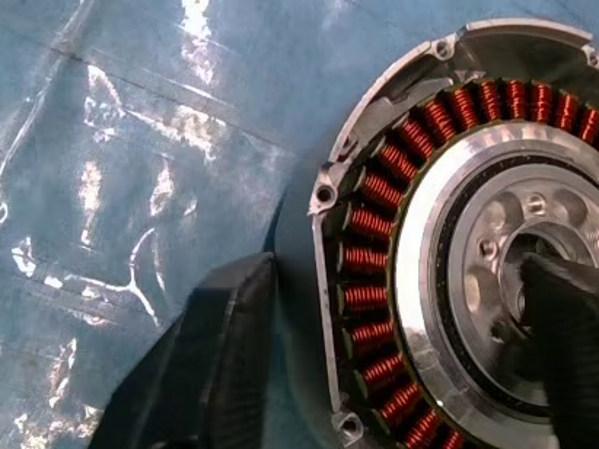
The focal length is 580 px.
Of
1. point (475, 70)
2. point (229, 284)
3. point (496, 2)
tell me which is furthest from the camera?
point (496, 2)

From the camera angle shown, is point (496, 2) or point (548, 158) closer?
point (548, 158)

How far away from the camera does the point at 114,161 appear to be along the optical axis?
0.346ft

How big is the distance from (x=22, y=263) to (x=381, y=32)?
3.43 inches

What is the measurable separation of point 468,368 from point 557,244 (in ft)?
0.097

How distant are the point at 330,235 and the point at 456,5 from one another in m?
0.074

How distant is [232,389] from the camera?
0.228 feet

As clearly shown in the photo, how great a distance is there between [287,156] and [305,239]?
28 millimetres

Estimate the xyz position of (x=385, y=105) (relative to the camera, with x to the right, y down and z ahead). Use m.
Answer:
(0.016, -0.022, 0.105)

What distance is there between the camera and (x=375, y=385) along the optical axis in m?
0.094

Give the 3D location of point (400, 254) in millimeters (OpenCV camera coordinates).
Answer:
(17, 5, 97)

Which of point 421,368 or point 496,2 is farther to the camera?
point 496,2

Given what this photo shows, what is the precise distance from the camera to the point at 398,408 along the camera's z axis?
9.4 cm

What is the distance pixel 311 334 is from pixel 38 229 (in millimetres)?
50

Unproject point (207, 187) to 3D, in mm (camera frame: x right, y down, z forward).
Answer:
(-17, -7, 110)

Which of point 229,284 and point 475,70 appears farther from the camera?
point 475,70

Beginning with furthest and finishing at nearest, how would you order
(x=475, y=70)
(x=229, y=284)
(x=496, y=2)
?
1. (x=496, y=2)
2. (x=475, y=70)
3. (x=229, y=284)

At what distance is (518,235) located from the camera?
10.5cm

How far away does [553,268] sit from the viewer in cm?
9.1

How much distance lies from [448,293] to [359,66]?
5.6 centimetres

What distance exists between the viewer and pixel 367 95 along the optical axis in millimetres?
100

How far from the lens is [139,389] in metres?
0.067

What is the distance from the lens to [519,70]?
0.115m
